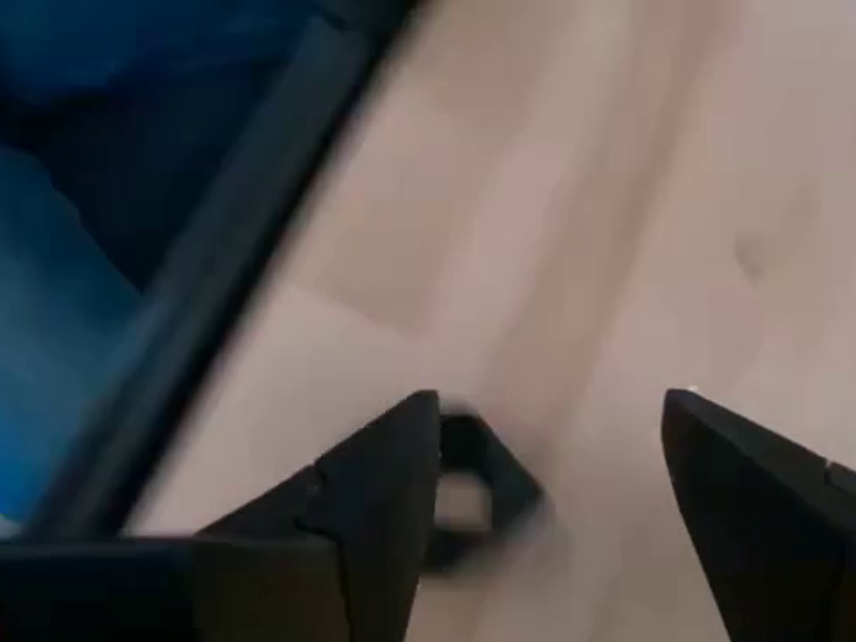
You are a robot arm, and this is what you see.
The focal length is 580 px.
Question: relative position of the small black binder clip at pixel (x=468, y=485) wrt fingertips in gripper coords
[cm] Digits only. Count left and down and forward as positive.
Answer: [2.0, 3.2, 2.3]

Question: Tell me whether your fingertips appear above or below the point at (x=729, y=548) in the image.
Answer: above

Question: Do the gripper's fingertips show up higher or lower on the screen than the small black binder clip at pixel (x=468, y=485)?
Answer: higher

